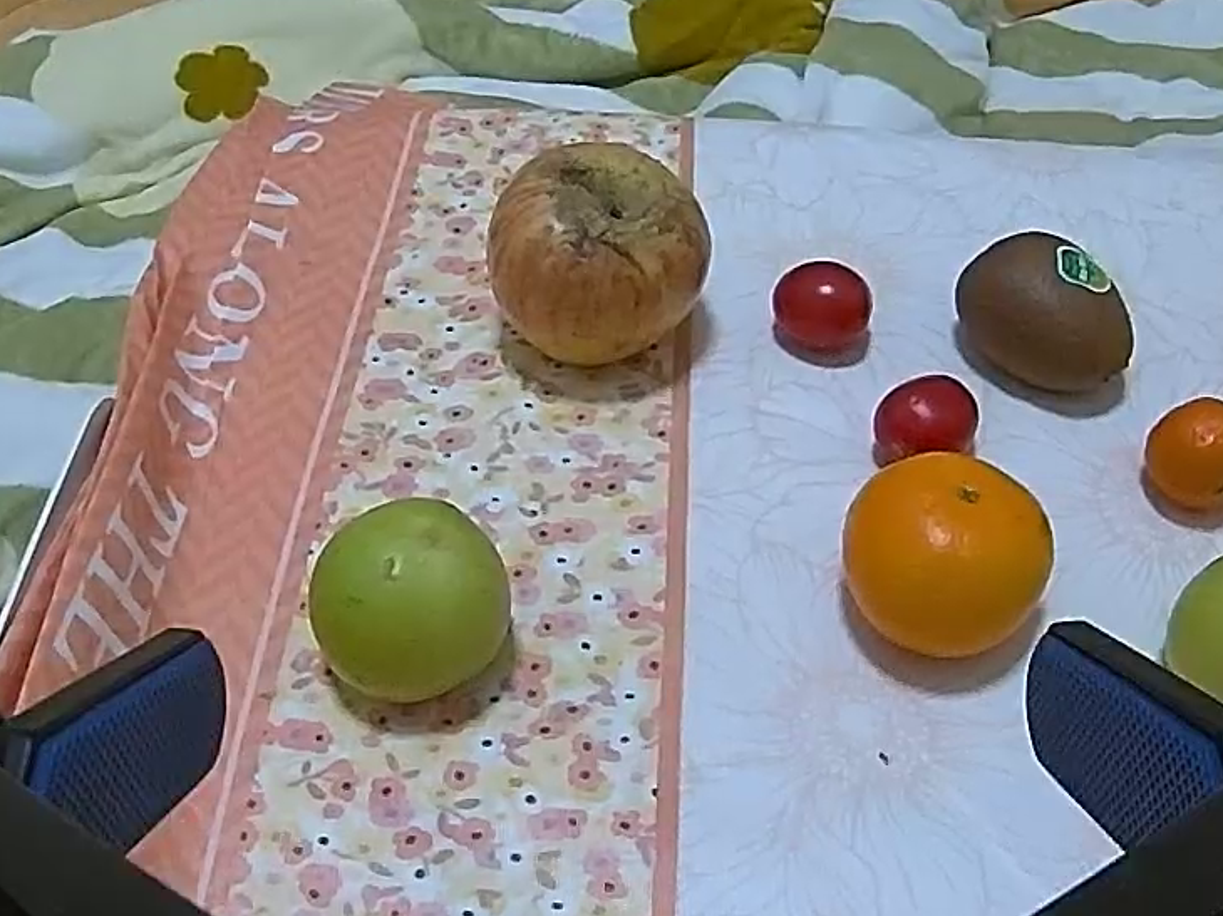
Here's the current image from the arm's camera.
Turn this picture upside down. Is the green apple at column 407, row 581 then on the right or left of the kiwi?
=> right
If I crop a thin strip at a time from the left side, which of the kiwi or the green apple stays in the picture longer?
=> the kiwi
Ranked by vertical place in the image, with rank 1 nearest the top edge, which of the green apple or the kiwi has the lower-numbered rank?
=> the kiwi
